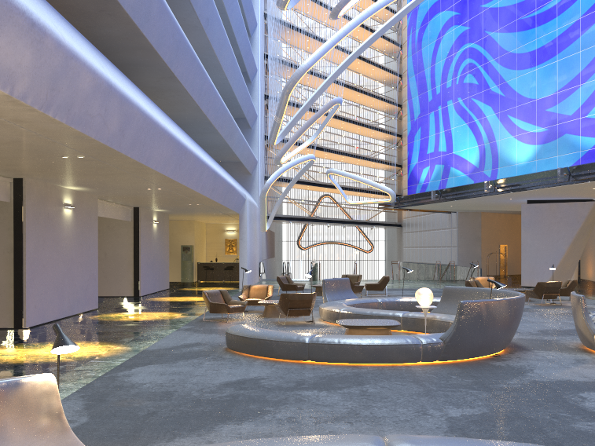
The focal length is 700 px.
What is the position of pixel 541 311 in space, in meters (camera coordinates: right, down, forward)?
(6.98, 2.54, 19.93)

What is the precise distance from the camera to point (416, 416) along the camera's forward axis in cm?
736

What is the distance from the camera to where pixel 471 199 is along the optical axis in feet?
112

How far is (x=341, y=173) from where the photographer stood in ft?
129

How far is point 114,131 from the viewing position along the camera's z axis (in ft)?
36.6

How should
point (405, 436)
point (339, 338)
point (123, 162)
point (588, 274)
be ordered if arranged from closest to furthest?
point (405, 436), point (339, 338), point (123, 162), point (588, 274)

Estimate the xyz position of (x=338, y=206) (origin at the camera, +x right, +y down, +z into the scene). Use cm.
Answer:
(303, -124, 5180)

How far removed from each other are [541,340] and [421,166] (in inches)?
1060

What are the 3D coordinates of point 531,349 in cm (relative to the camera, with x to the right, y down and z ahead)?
(418, 225, 1239)

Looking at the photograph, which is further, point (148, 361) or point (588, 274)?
point (588, 274)

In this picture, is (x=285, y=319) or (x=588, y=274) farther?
(x=588, y=274)

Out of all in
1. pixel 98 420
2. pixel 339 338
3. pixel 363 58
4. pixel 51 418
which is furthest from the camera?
pixel 363 58

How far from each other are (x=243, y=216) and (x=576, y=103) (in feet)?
48.4

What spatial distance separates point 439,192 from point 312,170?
15988 millimetres

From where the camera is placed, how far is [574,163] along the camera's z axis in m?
27.2

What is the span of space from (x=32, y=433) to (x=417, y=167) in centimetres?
3730

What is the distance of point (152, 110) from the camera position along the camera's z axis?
529 inches

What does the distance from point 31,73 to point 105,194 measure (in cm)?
1328

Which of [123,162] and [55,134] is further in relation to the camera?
[123,162]

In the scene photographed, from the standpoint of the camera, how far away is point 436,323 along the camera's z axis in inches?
559

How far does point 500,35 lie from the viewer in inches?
1272

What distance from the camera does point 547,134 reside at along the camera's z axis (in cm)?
2881

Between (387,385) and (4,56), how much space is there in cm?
597
